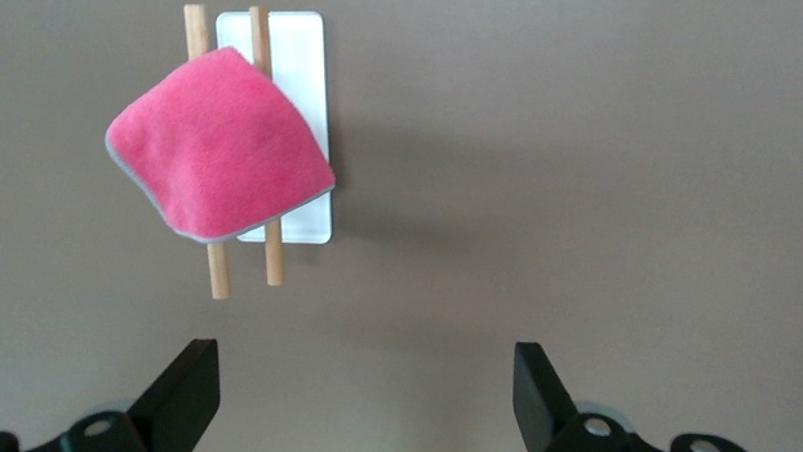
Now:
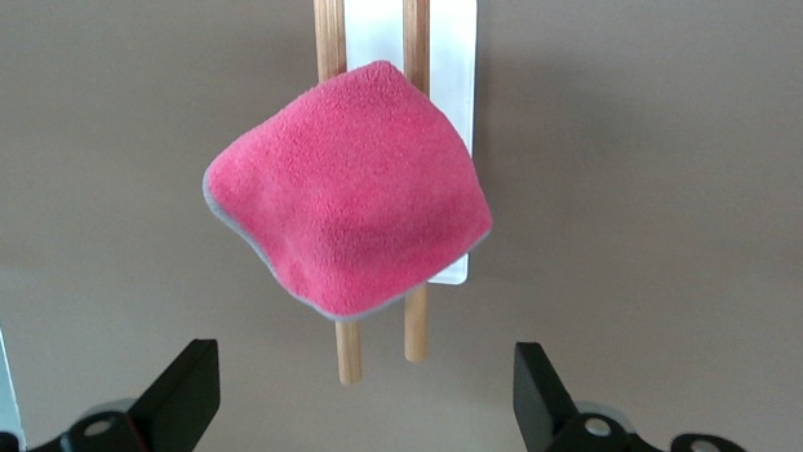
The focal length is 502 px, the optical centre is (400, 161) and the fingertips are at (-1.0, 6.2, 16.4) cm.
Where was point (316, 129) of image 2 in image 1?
[183, 90]
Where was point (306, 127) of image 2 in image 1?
[176, 89]
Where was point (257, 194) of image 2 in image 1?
[145, 144]
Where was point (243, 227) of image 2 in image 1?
[137, 175]
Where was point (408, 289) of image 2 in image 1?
[263, 221]
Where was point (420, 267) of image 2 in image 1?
[270, 202]
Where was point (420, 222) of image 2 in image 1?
[264, 162]
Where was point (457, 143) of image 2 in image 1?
[290, 107]
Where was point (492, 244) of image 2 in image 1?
[350, 209]
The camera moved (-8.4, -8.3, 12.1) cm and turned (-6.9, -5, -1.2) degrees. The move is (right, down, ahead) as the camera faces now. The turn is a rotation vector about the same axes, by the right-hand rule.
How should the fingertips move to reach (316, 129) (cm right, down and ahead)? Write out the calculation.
In image 1: (183, 90)
Lens distortion: small
Without the rotation = (183, 90) rotated by (6.9, 5, 1.2) degrees = (231, 26)
Disparity in y = 26 - 129 = -103 px
Pixels from centre = 26 - 161 = -135 px
Depth = (focal length * move down - pixels from centre * move ahead) / disparity = (502 * (-8.3) - (-135) * 12.1) / (-103) = (-4166.6 - (-1633.5)) / (-103) = -2533.1 / (-103) = 24.6 cm
Right of the camera = (x - centre x) * depth / focal length = (316 - 400) * 24.6 / 502 = -4.1 cm
Down from the camera = (y - centre y) * depth / focal length = (129 - 161) * 24.6 / 502 = -1.6 cm
Offset = (right, down, depth) - fingertips = (-4.1, -1.6, 24.6) - (-1.0, 6.2, 16.4) = (-3.1, -7.8, 8.2) cm
Is that point where the fingertips would close? no
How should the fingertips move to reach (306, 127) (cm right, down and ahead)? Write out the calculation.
In image 1: (176, 89)
Lens distortion: small
Without the rotation = (176, 89) rotated by (6.9, 5, 1.2) degrees = (224, 25)
Disparity in y = 25 - 127 = -102 px
Pixels from centre = 25 - 161 = -136 px
Depth = (focal length * move down - pixels from centre * move ahead) / disparity = (502 * (-8.3) - (-136) * 12.1) / (-102) = (-4166.6 - (-1645.6)) / (-102) = -2521 / (-102) = 24.7 cm
Right of the camera = (x - centre x) * depth / focal length = (306 - 400) * 24.7 / 502 = -4.6 cm
Down from the camera = (y - centre y) * depth / focal length = (127 - 161) * 24.7 / 502 = -1.7 cm
Offset = (right, down, depth) - fingertips = (-4.6, -1.7, 24.7) - (-1.0, 6.2, 16.4) = (-3.6, -7.9, 8.3) cm
Is that point where the fingertips would close? no
